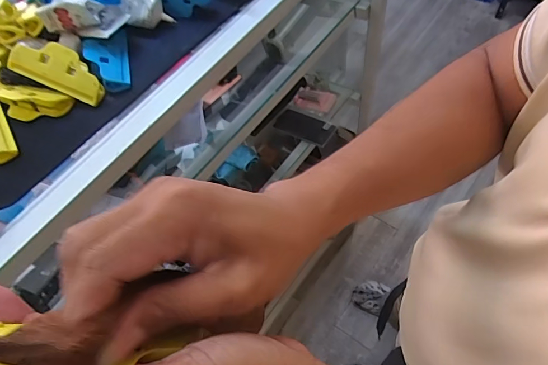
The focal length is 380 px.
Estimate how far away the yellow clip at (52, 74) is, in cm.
42.1
